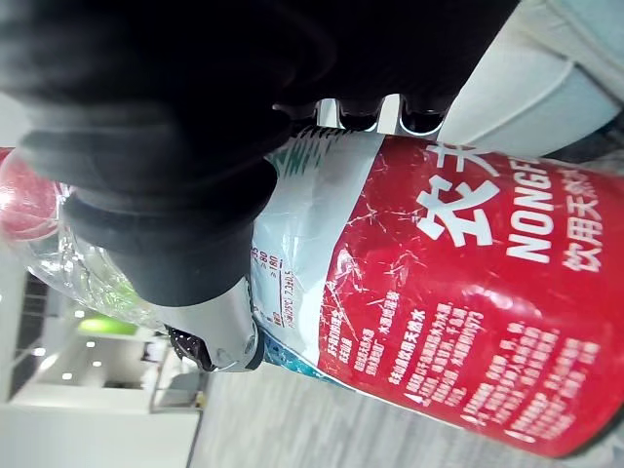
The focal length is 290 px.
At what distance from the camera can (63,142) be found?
48mm

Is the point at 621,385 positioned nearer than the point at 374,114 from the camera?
Yes

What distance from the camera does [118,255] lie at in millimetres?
62

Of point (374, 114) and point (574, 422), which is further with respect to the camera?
point (374, 114)

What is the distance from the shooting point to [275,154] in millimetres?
87

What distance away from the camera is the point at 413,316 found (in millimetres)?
75

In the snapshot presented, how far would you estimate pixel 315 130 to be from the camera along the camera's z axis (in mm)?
93

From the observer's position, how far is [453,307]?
2.83 inches

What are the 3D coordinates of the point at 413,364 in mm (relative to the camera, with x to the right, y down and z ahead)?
(30, 32, 80)

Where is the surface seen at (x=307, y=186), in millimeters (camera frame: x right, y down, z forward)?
(1, -17, 84)

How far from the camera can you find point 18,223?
118 mm

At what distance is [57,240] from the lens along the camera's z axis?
0.376ft

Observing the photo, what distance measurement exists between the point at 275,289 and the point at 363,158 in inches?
1.84

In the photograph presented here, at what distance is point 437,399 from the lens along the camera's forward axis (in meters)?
0.084

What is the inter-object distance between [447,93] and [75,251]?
14.1cm

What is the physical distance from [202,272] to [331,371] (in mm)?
55

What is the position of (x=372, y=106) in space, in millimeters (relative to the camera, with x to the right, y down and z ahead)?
(24, -49, 105)

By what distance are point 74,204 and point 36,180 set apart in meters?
0.068

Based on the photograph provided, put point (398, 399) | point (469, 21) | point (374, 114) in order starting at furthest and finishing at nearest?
1. point (374, 114)
2. point (398, 399)
3. point (469, 21)

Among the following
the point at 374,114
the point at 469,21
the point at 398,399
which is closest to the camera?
the point at 469,21

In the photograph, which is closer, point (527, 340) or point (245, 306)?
point (527, 340)

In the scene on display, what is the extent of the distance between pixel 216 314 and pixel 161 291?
0.061 ft

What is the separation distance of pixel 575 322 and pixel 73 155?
0.347ft
